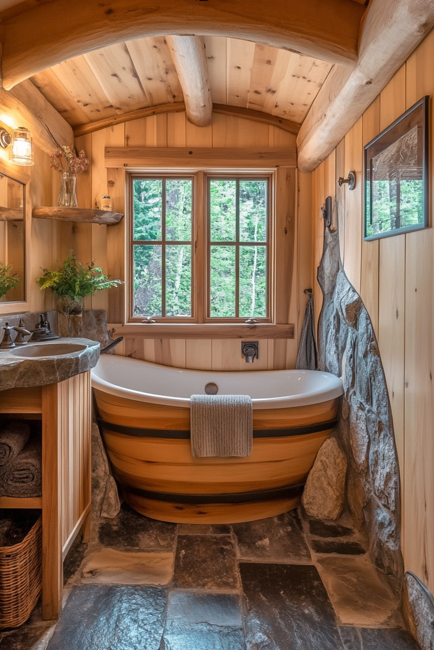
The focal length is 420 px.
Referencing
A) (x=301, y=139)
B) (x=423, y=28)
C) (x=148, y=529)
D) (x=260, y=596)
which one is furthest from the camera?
(x=301, y=139)

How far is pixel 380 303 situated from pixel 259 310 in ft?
4.56

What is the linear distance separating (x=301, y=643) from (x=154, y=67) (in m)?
2.86

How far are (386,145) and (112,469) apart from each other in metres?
2.11

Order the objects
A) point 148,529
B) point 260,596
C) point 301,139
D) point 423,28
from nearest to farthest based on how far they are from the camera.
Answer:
1. point 423,28
2. point 260,596
3. point 148,529
4. point 301,139

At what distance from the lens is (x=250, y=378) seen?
3.02 metres

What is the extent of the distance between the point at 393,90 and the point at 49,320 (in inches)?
89.9

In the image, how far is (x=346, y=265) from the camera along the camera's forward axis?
2.37 meters

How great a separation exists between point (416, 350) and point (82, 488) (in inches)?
61.3

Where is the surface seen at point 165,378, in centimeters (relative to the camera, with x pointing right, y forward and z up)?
(-37, 298, -38)

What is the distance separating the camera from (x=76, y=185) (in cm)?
286

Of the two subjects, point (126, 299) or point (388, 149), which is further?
point (126, 299)

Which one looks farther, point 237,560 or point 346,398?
point 346,398

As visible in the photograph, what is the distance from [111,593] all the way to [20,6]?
2415 mm

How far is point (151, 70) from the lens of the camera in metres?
2.44

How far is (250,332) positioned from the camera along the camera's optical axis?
3074mm

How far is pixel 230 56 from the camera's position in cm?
228

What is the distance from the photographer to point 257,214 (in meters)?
3.16

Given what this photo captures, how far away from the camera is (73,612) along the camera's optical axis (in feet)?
5.27

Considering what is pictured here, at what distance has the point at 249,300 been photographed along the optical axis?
3.19 m

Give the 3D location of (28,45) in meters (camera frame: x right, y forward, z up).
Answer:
(-0.79, 1.68, 1.18)

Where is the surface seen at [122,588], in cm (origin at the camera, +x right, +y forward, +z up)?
(-39, 173, -107)
